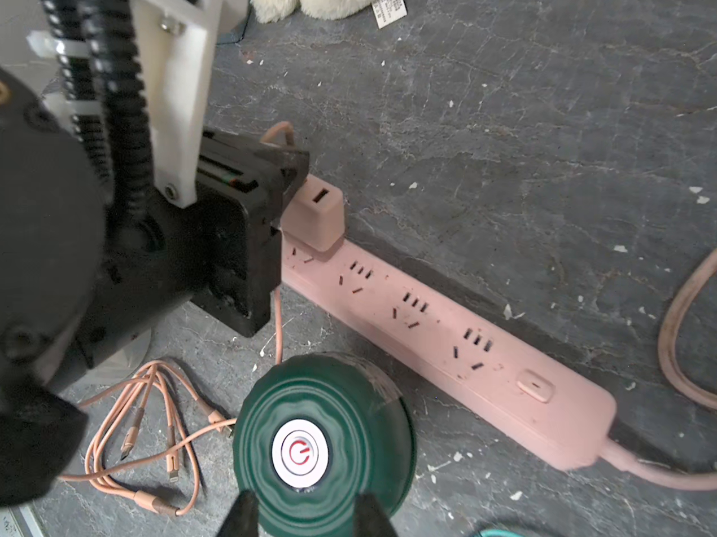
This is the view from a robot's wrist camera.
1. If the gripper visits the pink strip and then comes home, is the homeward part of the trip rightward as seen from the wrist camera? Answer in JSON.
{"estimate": "no"}
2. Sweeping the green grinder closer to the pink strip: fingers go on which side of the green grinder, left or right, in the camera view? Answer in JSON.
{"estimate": "left"}
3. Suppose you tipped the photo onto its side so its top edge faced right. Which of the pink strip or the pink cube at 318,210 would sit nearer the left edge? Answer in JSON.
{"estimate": "the pink strip"}
